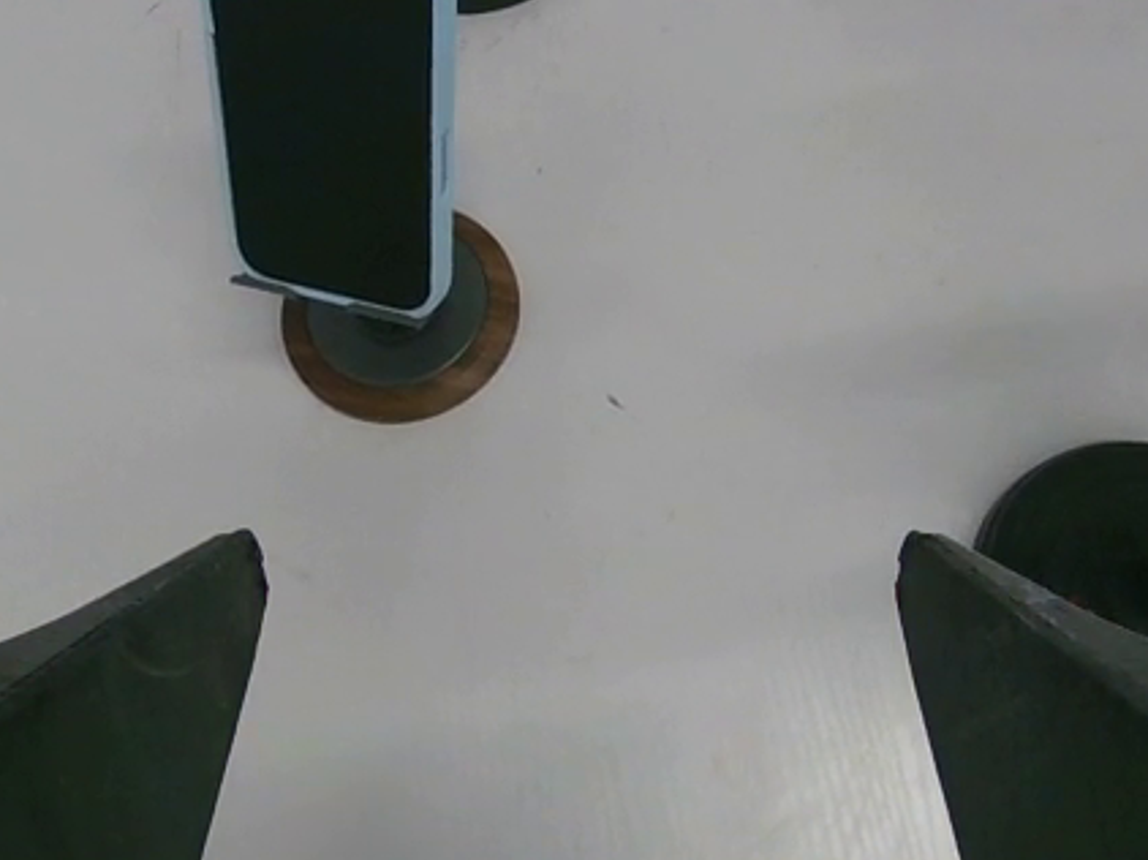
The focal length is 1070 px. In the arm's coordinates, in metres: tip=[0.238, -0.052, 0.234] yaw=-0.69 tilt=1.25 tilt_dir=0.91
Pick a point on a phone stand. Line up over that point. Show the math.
Phone stand: at (382, 368)
Spot straight below the gripper: (637, 722)
Gap right in the image ≈ -0.094 m
Gap up in the image ≈ 0.128 m
Image right, in the arm's axes = (cos(yaw), sin(yaw)) = (cos(-0.69), sin(-0.69)) = (0.771, -0.637)
Image up, in the arm's axes = (-sin(yaw), cos(yaw)) = (0.637, 0.771)
Move = gap right × image right + gap up × image up = -0.094 × (0.771, -0.637) + 0.128 × (0.637, 0.771) = (0.009, 0.159) m
New position = tip + move = (0.238, -0.052) + (0.009, 0.159) = (0.247, 0.107) m
Distance to move = √(0.009² + 0.159²) = 0.159 m
Lined up before the move (within 0.02 m)? 0.159 ≥ 0.02, so no
